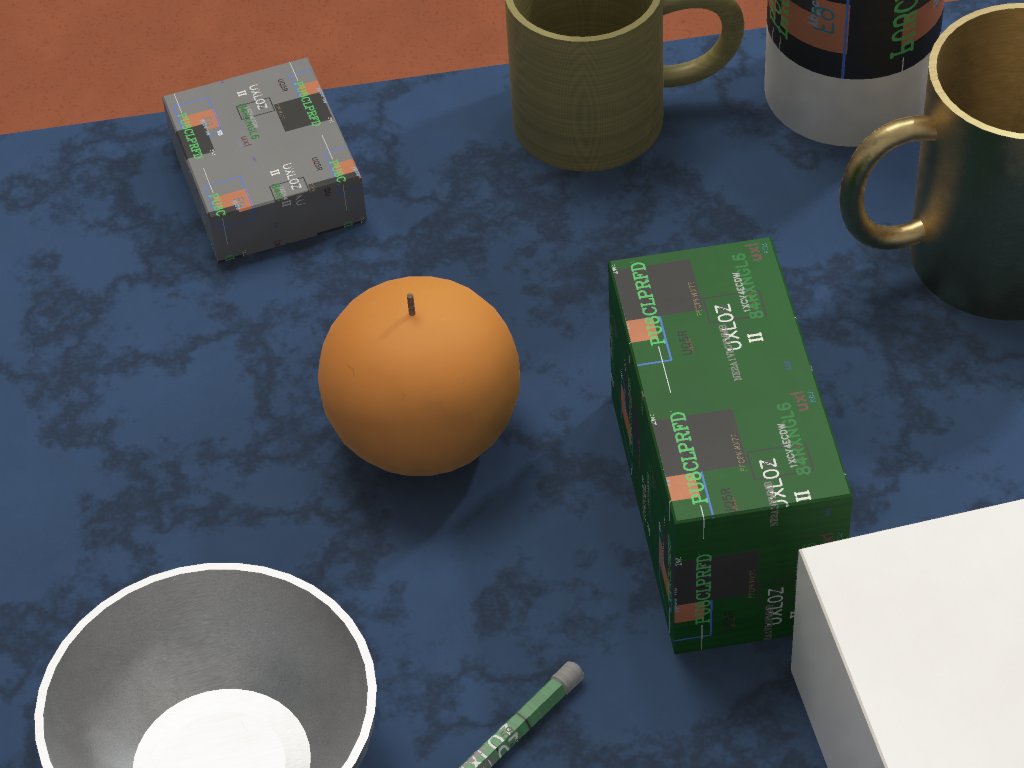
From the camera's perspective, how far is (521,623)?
95.4cm

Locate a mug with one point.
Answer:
(600, 76)

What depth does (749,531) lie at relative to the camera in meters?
0.890

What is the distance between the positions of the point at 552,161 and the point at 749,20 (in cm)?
112.8

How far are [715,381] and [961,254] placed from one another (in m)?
0.158

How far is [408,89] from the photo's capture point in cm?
114.9

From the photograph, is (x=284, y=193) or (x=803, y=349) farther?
(x=284, y=193)

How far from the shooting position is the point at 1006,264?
1.017 m

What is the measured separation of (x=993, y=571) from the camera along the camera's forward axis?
2.843 ft

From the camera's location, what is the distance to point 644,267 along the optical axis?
0.959 meters

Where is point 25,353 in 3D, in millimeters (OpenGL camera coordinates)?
(-203, 13, -1055)

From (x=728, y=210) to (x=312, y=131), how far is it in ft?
0.601

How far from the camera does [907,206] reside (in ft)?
3.565

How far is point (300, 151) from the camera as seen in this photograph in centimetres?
108.6

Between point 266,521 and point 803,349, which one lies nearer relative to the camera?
point 803,349

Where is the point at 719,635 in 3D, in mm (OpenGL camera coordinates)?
(77, -93, -936)

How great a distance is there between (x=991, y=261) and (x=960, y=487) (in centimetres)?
9.7

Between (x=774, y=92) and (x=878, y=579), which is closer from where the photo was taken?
(x=878, y=579)
